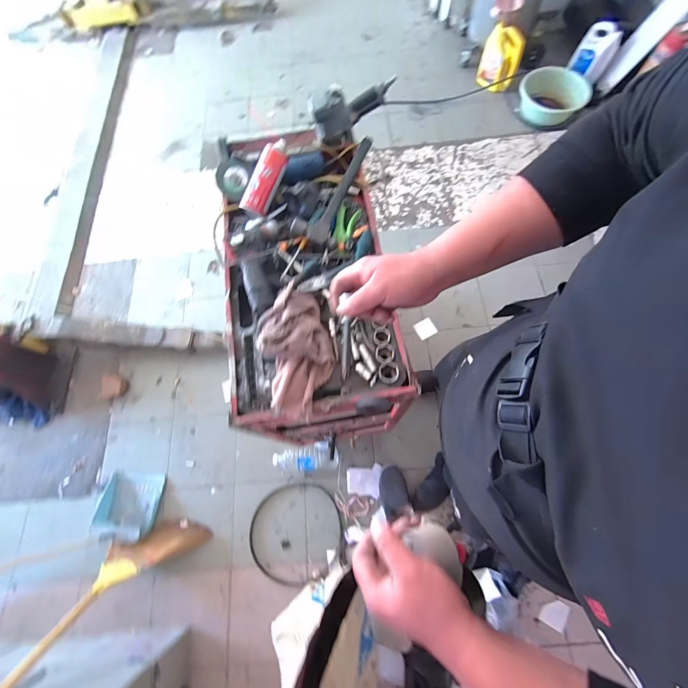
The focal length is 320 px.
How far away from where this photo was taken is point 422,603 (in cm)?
32.1

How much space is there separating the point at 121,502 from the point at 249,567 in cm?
58.7

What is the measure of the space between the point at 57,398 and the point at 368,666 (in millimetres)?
1662

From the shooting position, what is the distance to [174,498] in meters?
1.339

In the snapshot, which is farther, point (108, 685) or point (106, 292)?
point (106, 292)

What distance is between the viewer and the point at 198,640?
1.150m

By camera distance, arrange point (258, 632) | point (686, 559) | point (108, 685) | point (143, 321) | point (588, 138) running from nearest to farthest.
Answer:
point (686, 559), point (588, 138), point (108, 685), point (258, 632), point (143, 321)

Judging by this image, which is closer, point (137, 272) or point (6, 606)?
point (6, 606)

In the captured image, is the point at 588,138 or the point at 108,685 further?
the point at 108,685

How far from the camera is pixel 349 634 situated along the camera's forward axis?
0.866m

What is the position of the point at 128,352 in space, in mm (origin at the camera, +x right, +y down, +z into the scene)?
(-983, 39, 1457)

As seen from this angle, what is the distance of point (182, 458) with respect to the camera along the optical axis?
1.393 m

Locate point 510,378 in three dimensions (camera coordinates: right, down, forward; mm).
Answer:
(152, 32, 291)

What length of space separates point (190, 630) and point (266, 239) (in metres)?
1.404

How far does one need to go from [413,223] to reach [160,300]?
141.5cm

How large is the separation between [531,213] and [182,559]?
1.541 meters

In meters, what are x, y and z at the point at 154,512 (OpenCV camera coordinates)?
(-0.780, 0.691, 1.314)

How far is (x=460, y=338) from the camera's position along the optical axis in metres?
1.536

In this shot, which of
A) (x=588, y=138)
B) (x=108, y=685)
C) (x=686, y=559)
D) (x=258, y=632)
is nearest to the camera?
(x=686, y=559)

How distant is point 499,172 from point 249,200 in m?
1.672

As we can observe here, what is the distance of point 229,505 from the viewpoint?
1316 millimetres

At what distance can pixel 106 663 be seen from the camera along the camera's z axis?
0.991 meters

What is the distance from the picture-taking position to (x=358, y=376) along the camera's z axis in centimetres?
69.3
